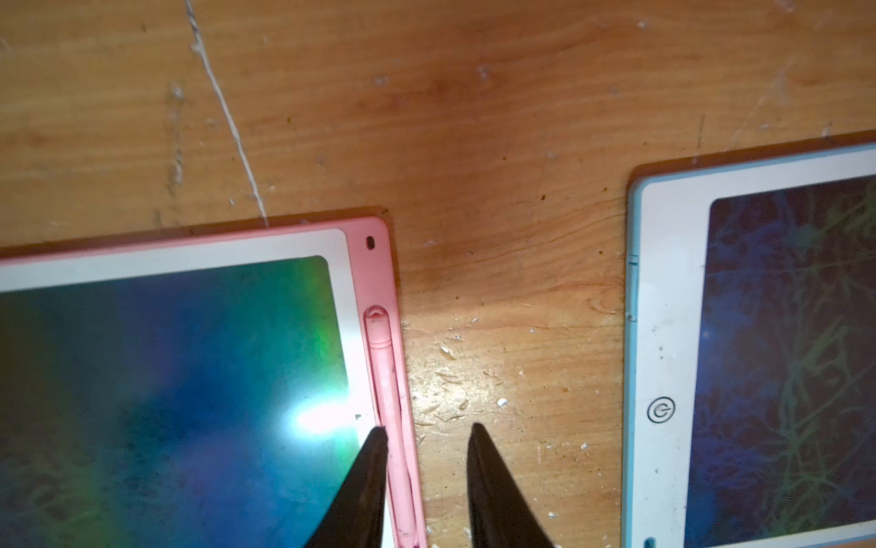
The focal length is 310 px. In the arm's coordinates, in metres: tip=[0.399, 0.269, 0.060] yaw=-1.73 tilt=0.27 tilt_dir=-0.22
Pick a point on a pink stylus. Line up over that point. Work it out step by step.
Pink stylus: at (389, 375)
Where the gripper would land: (430, 371)
Error right in the image ≈ -0.017 m
Error up in the image ≈ -0.001 m
Image right, in the arm's axes = (cos(yaw), sin(yaw)) = (cos(-1.73), sin(-1.73)) = (-0.159, -0.987)
Image up, in the arm's axes = (-sin(yaw), cos(yaw)) = (0.987, -0.159)
Move = error right · image right + error up · image up = -0.017 · (-0.159, -0.987) + (-0.001) · (0.987, -0.159) = (0.002, 0.017) m
Goal = tip + move = (0.399, 0.269) + (0.002, 0.017) = (0.401, 0.286) m
Length of the move = √(0.002² + 0.017²) = 0.017 m
Lined up before the move (within 0.02 m)? 0.017 < 0.02, so yes
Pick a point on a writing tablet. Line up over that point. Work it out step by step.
Writing tablet: at (375, 265)
Where the gripper would land: (430, 371)
Error right in the image ≈ -0.021 m
Error up in the image ≈ 0.045 m
Image right, in the arm's axes = (cos(yaw), sin(yaw)) = (cos(-1.73), sin(-1.73)) = (-0.159, -0.987)
Image up, in the arm's axes = (-sin(yaw), cos(yaw)) = (0.987, -0.159)
Move = error right · image right + error up · image up = -0.021 · (-0.159, -0.987) + 0.045 · (0.987, -0.159) = (0.048, 0.014) m
Goal = tip + move = (0.399, 0.269) + (0.048, 0.014) = (0.447, 0.283) m
Length of the move = √(0.048² + 0.014²) = 0.050 m
Lined up before the move (within 0.02 m)? 0.050 ≥ 0.02, so no
